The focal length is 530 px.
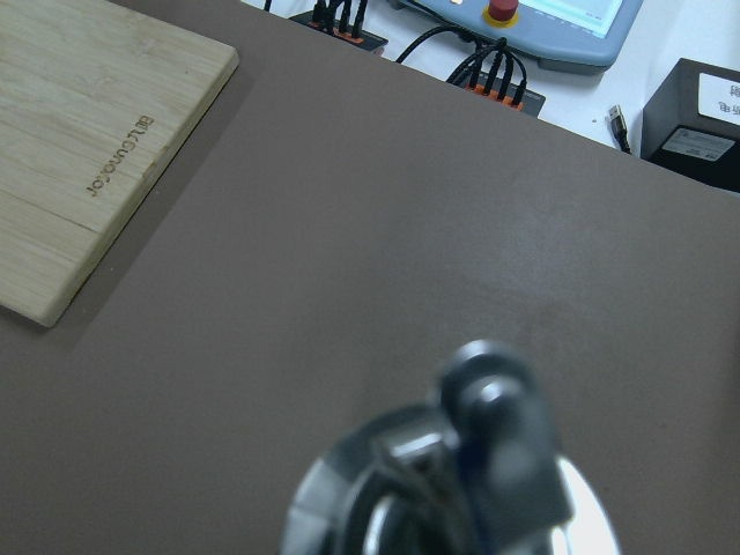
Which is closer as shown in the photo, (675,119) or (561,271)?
(561,271)

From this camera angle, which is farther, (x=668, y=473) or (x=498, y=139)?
(x=498, y=139)

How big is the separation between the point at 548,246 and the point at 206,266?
0.760ft

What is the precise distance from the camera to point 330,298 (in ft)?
1.138

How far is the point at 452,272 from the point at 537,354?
0.075 meters

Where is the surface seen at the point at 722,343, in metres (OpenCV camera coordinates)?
(0.227, 0.044, 0.345)

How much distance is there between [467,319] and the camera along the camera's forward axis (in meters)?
0.345

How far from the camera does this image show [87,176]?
0.357m

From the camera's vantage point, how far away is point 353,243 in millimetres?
363

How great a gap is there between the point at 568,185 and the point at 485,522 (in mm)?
273

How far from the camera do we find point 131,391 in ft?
1.047

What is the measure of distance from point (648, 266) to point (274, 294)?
0.253m

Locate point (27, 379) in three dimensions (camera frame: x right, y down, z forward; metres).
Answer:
(-0.206, 0.062, 0.320)

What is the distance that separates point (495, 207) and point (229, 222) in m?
0.186

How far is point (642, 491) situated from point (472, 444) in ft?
0.533

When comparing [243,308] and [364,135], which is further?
[364,135]

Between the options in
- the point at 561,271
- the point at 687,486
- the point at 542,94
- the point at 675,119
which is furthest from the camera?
the point at 542,94

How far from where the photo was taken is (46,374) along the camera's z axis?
1.054 ft

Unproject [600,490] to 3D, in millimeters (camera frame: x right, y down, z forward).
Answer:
(132, 124, 307)

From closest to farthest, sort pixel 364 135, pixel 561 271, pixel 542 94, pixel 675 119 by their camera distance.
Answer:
pixel 561 271, pixel 364 135, pixel 675 119, pixel 542 94

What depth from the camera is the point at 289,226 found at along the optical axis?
1.203ft

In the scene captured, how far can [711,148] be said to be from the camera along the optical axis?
0.470m

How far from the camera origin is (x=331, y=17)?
526 mm
